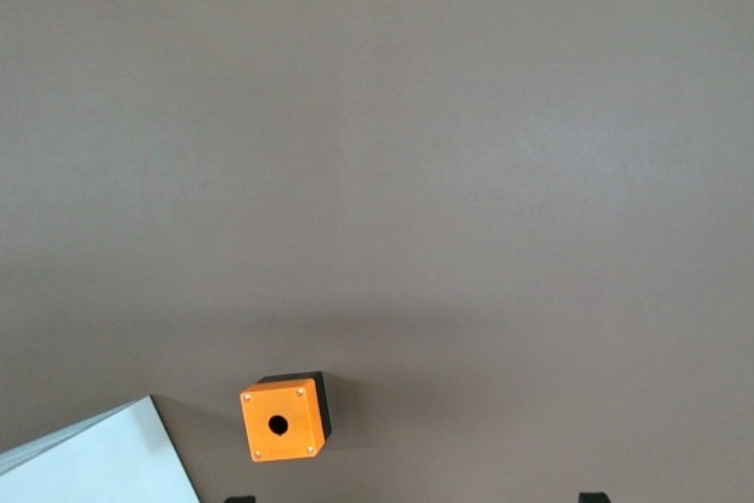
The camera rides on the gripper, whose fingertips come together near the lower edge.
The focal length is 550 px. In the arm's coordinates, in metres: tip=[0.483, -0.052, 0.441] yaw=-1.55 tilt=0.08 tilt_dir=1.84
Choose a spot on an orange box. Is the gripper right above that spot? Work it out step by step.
Orange box: pixel (286, 410)
Spot straight below the gripper: (473, 301)
Error right in the picture ≈ -0.196 m
Error up in the picture ≈ -0.106 m
Picture right, in the arm's axes = (cos(yaw), sin(yaw)) = (cos(-1.55), sin(-1.55)) = (0.021, -1.000)
Picture up, in the arm's axes = (-sin(yaw), cos(yaw)) = (1.000, 0.021)
Move = error right · picture right + error up · picture up = -0.196 · (0.021, -1.000) + (-0.106) · (1.000, 0.021) = (-0.110, 0.194) m
New position = tip + move = (0.483, -0.052) + (-0.110, 0.194) = (0.373, 0.142) m
Distance to move = √((-0.110)² + 0.194²) = 0.223 m
Lined up (within 0.02 m)? 0.223 ≥ 0.02, so no
